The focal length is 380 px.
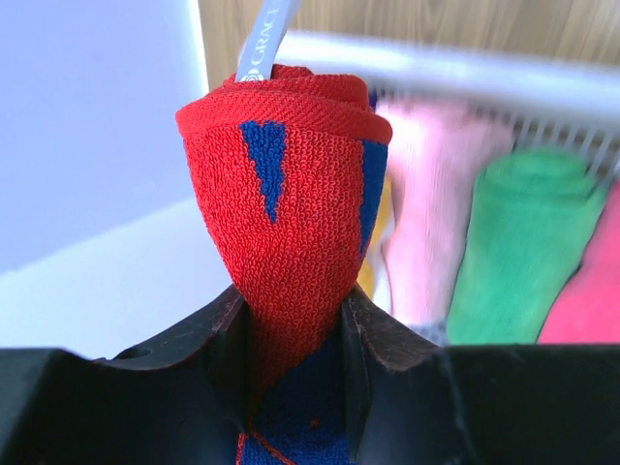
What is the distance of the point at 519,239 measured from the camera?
233 mm

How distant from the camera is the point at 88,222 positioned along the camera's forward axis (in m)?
0.478

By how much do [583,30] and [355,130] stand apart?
210 millimetres

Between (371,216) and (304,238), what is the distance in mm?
24

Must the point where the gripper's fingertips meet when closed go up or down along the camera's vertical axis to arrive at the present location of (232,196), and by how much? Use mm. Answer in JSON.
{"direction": "up", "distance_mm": 28}

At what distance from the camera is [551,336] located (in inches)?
9.95

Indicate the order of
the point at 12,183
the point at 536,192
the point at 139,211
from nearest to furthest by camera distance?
the point at 536,192 → the point at 12,183 → the point at 139,211

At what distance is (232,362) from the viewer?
0.099 m

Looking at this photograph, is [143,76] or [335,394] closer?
[335,394]

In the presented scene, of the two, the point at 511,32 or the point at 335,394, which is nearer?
the point at 335,394

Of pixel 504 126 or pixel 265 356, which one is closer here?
pixel 265 356

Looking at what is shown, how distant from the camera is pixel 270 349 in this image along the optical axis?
116 millimetres

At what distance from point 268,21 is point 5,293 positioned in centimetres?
46.0

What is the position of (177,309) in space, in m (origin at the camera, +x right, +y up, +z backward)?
(-0.145, -0.077, -0.406)

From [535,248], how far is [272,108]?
0.661 feet

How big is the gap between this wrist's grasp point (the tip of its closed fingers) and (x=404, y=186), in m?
0.139

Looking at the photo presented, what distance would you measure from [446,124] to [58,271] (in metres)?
0.452

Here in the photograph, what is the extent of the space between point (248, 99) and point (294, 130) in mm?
14

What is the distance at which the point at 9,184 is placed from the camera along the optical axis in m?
0.398

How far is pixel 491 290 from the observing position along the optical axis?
26.3cm

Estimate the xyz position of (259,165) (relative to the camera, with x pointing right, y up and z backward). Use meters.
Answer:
(-0.015, 0.020, -0.104)

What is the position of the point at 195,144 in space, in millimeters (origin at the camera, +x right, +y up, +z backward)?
(-34, 27, -108)

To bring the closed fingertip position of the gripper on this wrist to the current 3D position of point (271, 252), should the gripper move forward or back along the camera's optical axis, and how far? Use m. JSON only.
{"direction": "back", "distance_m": 0.041}

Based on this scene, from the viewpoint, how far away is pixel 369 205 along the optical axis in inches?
4.55

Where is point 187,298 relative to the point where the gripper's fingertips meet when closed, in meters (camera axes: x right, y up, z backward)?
(-0.133, -0.051, -0.268)

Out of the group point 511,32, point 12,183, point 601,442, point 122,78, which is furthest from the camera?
point 122,78

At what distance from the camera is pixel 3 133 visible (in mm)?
377
